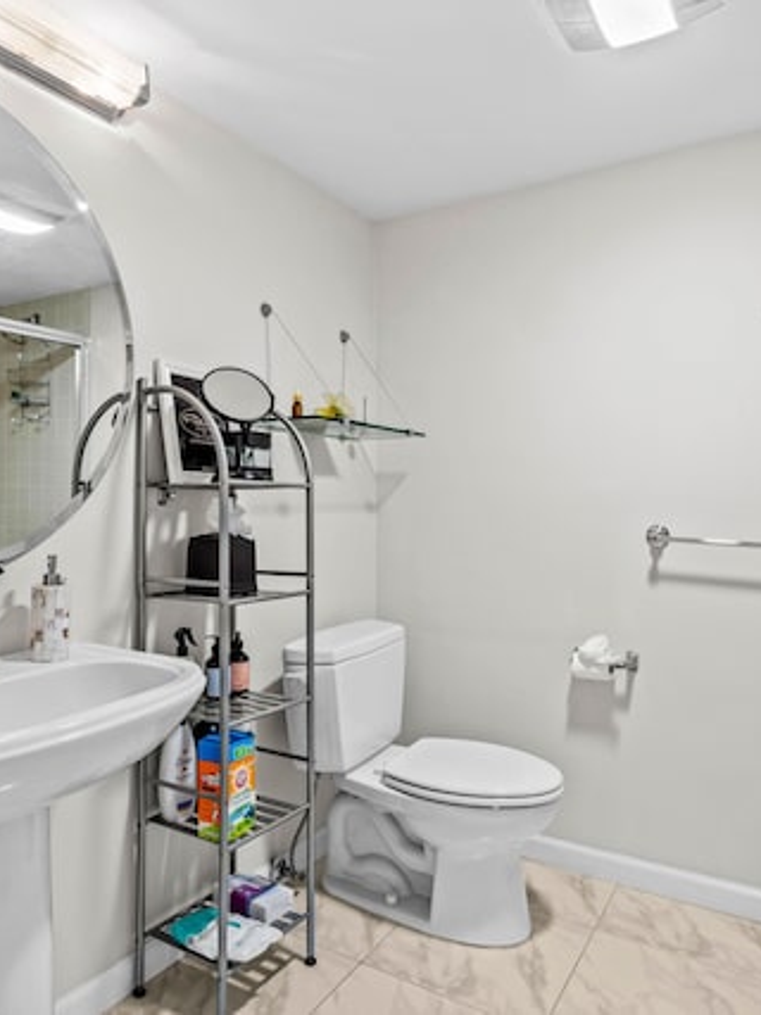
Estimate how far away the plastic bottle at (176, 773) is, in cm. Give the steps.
Endpoints: (180, 724), (178, 824)
Physical size ≈ 23.7 cm
Size in the image = √((180 - 178)² + (824 - 724)²) = 100 px
Focal length ≈ 760 px
Distance = focal length × physical size / size in the image = 760 × 23.7 / 100 = 180.1 cm
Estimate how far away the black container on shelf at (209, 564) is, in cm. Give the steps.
Endpoints: (185, 564), (256, 564)
Physical size ≈ 17.6 cm
Size in the image = 256 - 185 = 71 px
Distance = focal length × physical size / size in the image = 760 × 17.6 / 71 = 188.4 cm
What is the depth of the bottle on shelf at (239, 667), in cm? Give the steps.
Endpoints: (238, 631), (238, 696)
Physical size ≈ 16.5 cm
Size in the image = 696 - 631 = 65 px
Distance = focal length × physical size / size in the image = 760 × 16.5 / 65 = 192.9 cm
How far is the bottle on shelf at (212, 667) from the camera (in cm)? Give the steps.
Endpoints: (214, 637), (215, 699)
Physical size ≈ 15.0 cm
Size in the image = √((215 - 214)² + (699 - 637)²) = 62 px
Distance = focal length × physical size / size in the image = 760 × 15.0 / 62 = 183.9 cm
